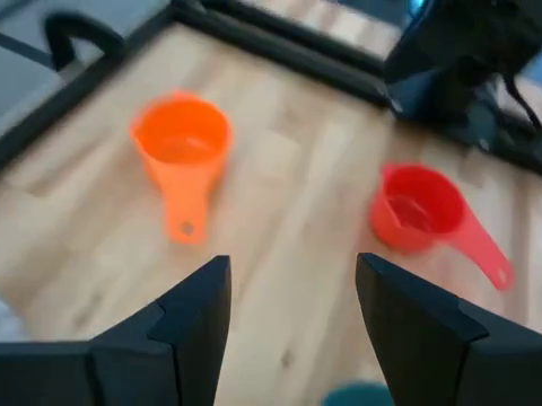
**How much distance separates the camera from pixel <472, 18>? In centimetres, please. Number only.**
24.7

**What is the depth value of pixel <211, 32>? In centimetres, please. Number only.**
48.7

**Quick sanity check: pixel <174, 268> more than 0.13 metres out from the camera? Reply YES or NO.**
YES

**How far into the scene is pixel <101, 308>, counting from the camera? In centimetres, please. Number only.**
28.4

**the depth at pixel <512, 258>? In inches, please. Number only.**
14.9

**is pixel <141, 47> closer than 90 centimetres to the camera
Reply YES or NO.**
YES

